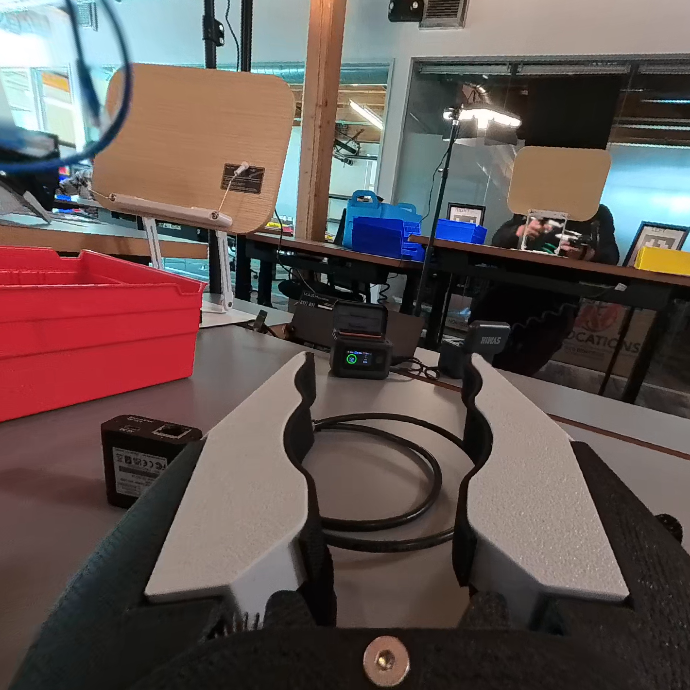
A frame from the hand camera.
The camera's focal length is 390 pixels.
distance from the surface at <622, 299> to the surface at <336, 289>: 6 feet.
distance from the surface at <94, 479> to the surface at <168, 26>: 20 feet.
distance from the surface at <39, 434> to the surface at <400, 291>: 13 feet.
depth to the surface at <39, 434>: 1 foot.
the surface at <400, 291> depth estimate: 13 feet.
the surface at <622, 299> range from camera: 5 feet.
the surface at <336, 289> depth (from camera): 9 feet.
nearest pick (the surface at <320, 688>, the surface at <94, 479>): The surface at <320, 688>.
